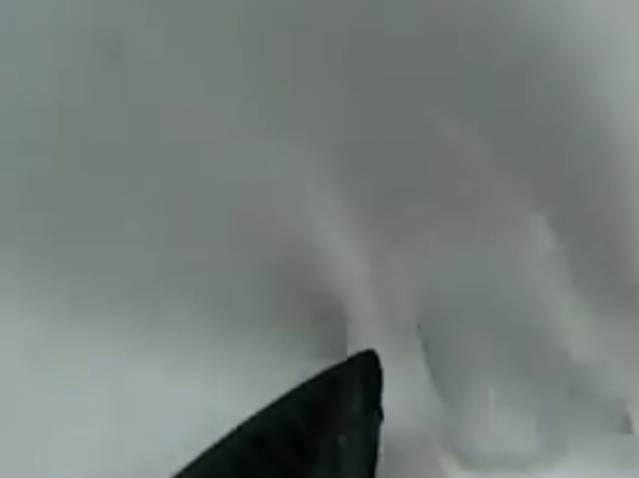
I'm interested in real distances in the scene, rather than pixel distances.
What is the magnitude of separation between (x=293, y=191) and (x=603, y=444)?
5.4 cm

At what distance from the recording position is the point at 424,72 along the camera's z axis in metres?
0.127

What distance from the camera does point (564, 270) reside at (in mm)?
133

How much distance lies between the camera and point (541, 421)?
13.7 cm

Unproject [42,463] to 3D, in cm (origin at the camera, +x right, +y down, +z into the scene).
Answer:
(-3.6, 3.0, 14.3)

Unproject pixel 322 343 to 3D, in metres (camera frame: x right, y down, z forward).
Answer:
(0.000, 0.014, 0.137)

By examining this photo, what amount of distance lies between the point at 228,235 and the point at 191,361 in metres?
0.018

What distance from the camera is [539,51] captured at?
0.126m

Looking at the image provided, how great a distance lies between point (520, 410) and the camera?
5.37 inches

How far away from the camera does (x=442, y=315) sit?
0.135 m

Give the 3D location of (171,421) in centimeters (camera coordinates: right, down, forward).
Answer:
(-1.9, 2.4, 14.1)

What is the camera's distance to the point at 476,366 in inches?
5.35

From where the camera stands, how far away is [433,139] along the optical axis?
0.129 m

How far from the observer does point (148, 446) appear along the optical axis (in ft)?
0.466

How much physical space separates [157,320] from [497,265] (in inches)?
1.73

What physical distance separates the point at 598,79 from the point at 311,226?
0.040 metres

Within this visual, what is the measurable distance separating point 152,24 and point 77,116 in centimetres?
1.4
